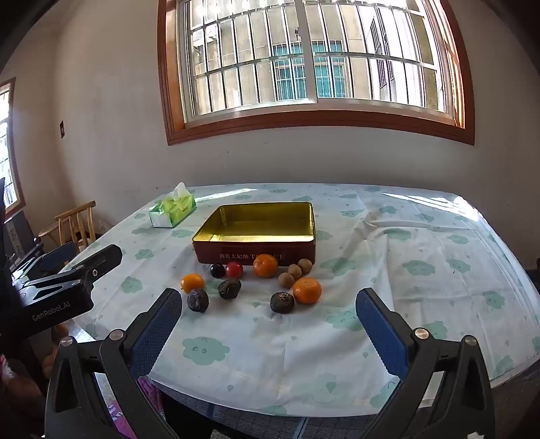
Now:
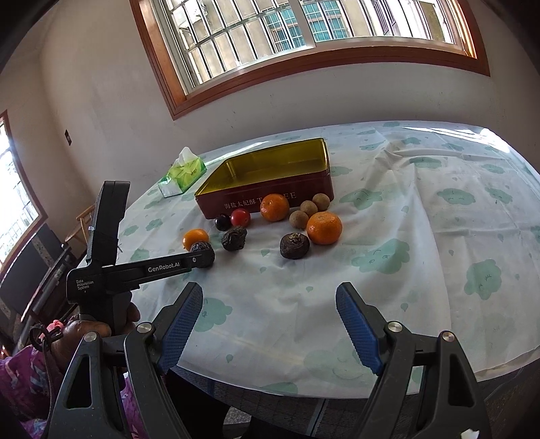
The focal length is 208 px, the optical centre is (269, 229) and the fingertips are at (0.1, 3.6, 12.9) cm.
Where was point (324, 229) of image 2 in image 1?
[308, 293]
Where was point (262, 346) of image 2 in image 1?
[258, 378]
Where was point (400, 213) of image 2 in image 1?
[369, 283]
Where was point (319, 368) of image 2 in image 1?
[302, 395]
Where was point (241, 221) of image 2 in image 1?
[235, 273]
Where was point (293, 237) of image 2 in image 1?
[282, 296]
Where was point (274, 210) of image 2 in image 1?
[266, 269]
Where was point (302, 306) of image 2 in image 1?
[288, 350]
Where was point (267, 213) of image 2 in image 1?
[259, 271]
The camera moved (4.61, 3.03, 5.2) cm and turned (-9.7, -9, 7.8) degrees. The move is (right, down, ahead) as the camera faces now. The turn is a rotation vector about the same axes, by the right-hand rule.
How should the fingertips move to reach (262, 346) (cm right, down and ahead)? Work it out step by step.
Same point in image 1: (258, 378)
Lens distortion: large, but it has little effect on this depth
Without the rotation = (258, 378) rotated by (9.7, 9, -7.8) degrees = (307, 329)
Disparity in x = 307 − 262 = 45 px
Pixels from centre = 307 − 269 = 38 px
Depth = (focal length × move right − pixels from centre × move ahead) ÷ disparity = (208 × 4.61 − 38 × 5.2) ÷ 45 = (958.88 − 197.6) ÷ 45 = 761.28 ÷ 45 = 16.9 cm
Right of the camera ≈ -0.6 cm
Down from the camera ≈ 10.6 cm
Offset = (right, down, depth) − fingertips = (-0.6, 10.6, 16.9) − (0.1, 3.6, 12.9) = (-0.7, 7.0, 4.0) cm
Between the fingers? no
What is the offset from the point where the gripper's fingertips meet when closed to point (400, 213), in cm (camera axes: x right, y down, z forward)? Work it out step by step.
Same point in image 1: (369, 283)
Lens distortion: too large to triangulate
Estimated depth ≈ 21.7 cm
Right of the camera ≈ 16.0 cm
Down from the camera ≈ -1.9 cm
Offset = (right, down, depth) − fingertips = (16.0, -1.9, 21.7) − (0.1, 3.6, 12.9) = (15.9, -5.5, 8.8) cm
Between the fingers? no
